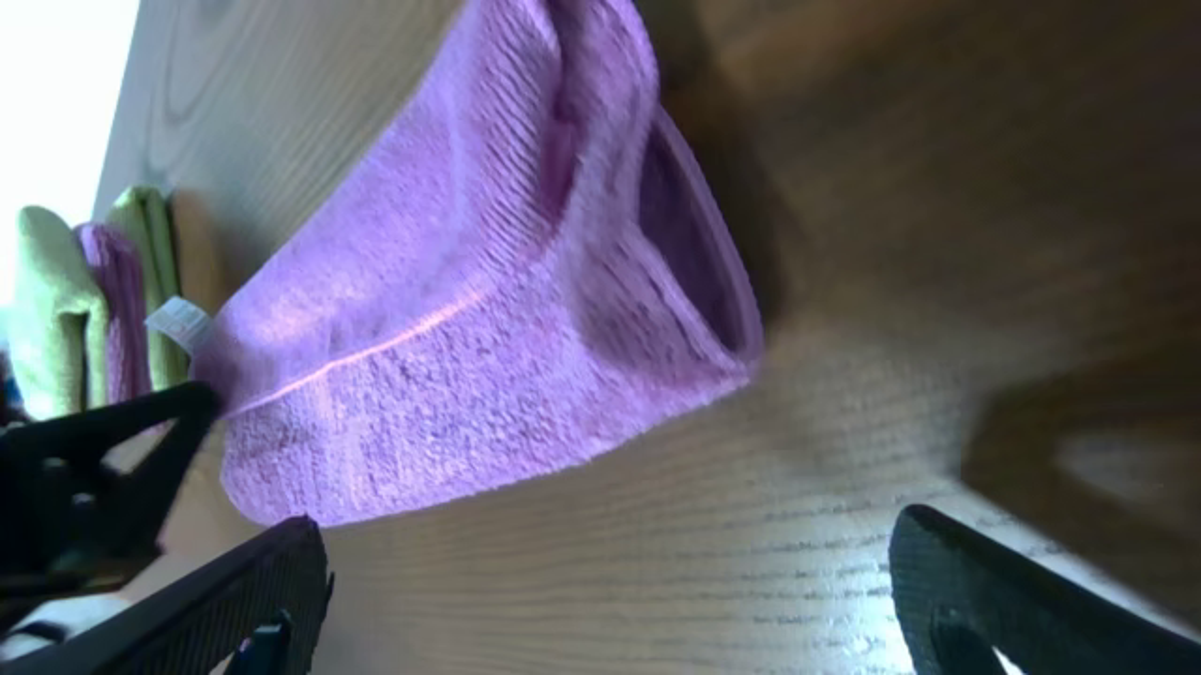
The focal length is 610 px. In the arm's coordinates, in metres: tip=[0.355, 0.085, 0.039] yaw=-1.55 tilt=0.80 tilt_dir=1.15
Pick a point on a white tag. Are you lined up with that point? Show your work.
White tag: at (177, 319)
Where the gripper would land, going straight down: (755, 477)
Offset right in the image: about -0.343 m
Offset up in the image: about 0.013 m
Image right, in the arm's axes = (cos(yaw), sin(yaw)) = (cos(-1.55), sin(-1.55)) = (0.021, -1.000)
Image up, in the arm's axes = (-sin(yaw), cos(yaw)) = (1.000, 0.021)
Move = offset right * image right + offset up * image up = -0.343 * (0.021, -1.000) + 0.013 * (1.000, 0.021) = (0.006, 0.343) m
Target = tip + move = (0.355, 0.085) + (0.006, 0.343) = (0.361, 0.428) m
Length of the move = sqrt(0.006^2 + 0.343^2) = 0.343 m
Lined up (within 0.02 m)? 0.343 >= 0.02, so no
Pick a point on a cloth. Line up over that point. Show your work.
Cloth: at (498, 310)
Where the gripper would land, going straight down: (755, 477)
Offset right in the image: about -0.071 m
Offset up in the image: about 0.032 m
Image right, in the arm's axes = (cos(yaw), sin(yaw)) = (cos(-1.55), sin(-1.55)) = (0.021, -1.000)
Image up, in the arm's axes = (-sin(yaw), cos(yaw)) = (1.000, 0.021)
Move = offset right * image right + offset up * image up = -0.071 * (0.021, -1.000) + 0.032 * (1.000, 0.021) = (0.031, 0.072) m
Target = tip + move = (0.355, 0.085) + (0.031, 0.072) = (0.386, 0.157) m
Length of the move = sqrt(0.031^2 + 0.072^2) = 0.078 m
Lined up before the move (within 0.02 m)? 0.078 >= 0.02, so no
